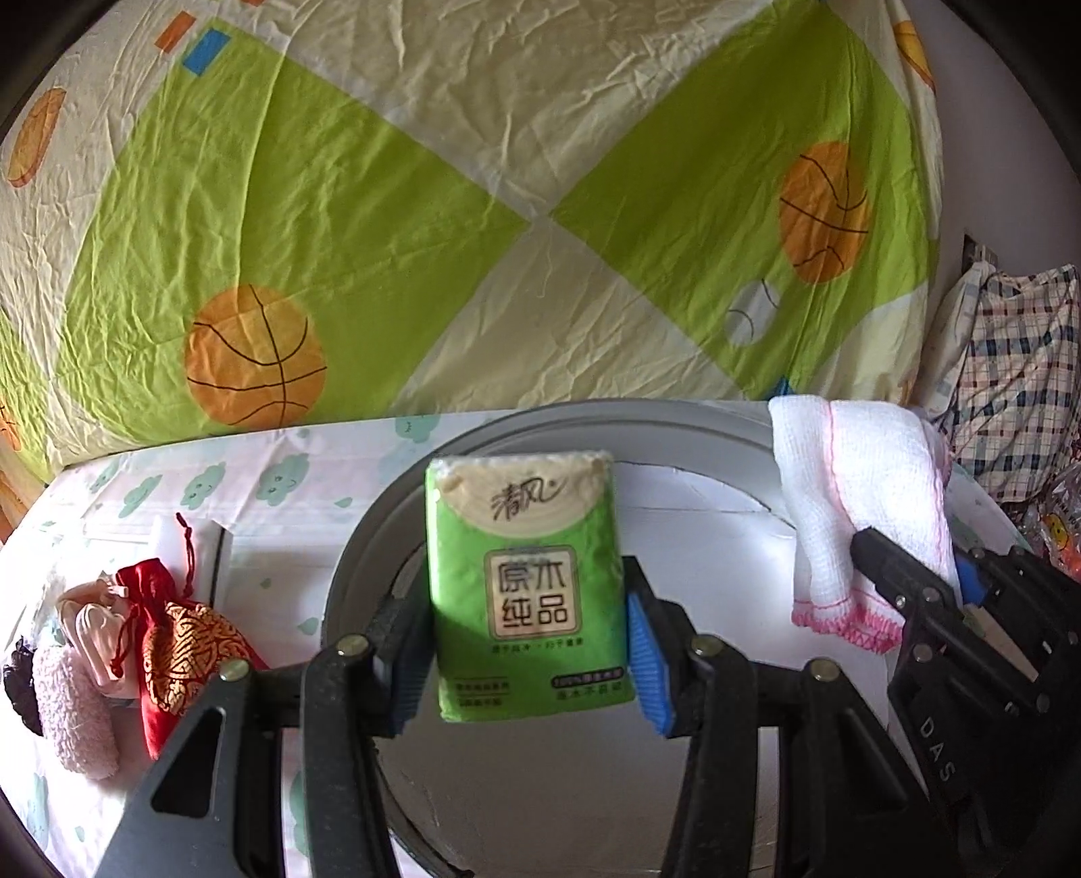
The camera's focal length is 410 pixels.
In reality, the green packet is 4.6 cm wide.
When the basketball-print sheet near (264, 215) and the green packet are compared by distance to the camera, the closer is the green packet.
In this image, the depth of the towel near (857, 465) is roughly 12.0 cm.
